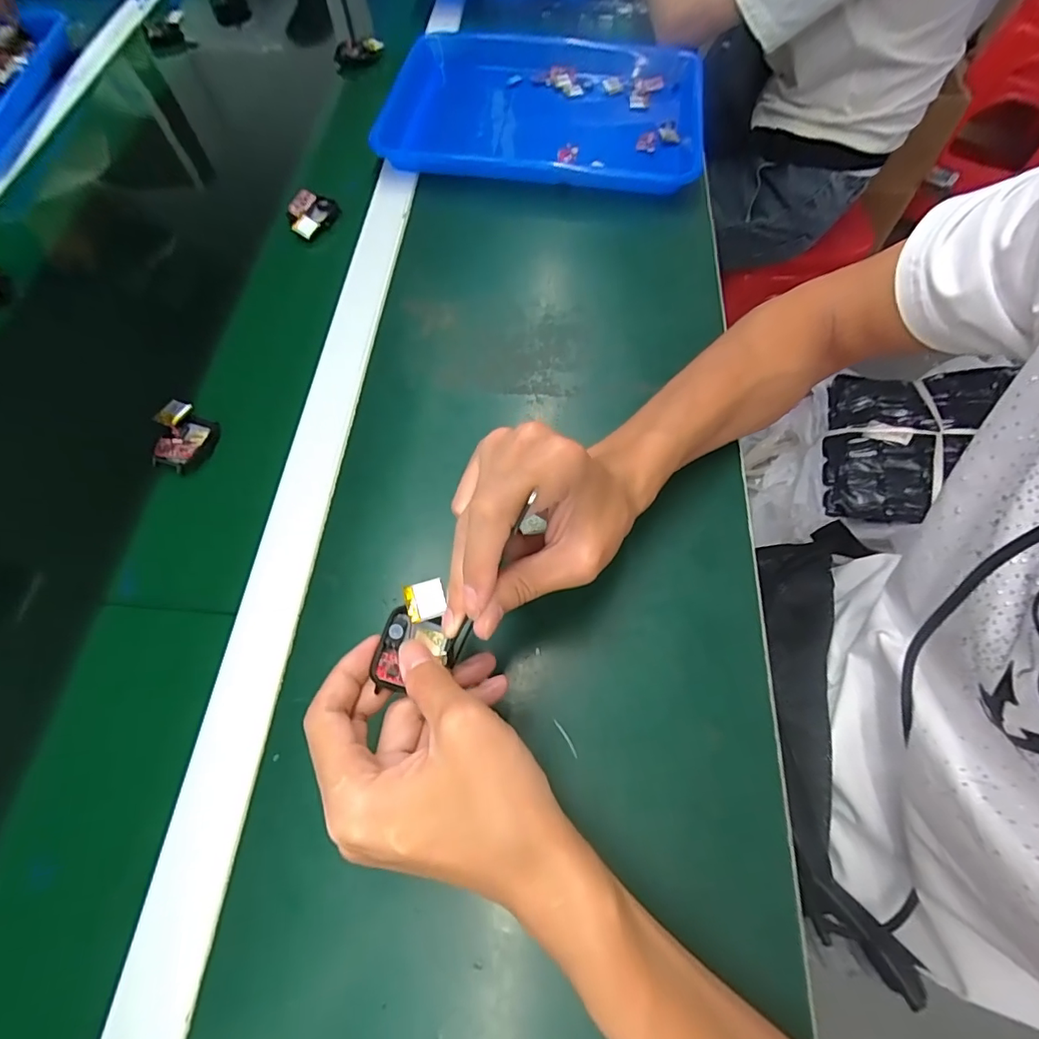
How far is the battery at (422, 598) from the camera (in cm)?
27.1
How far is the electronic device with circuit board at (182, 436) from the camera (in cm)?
39.1
